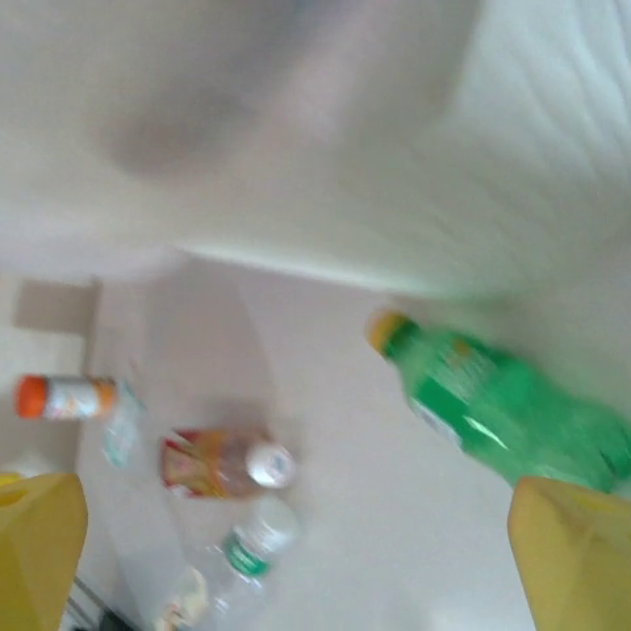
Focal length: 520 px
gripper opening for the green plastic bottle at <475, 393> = 5.5 centimetres
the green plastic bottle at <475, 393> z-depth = 25.9 centimetres
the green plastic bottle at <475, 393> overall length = 15.3 centimetres
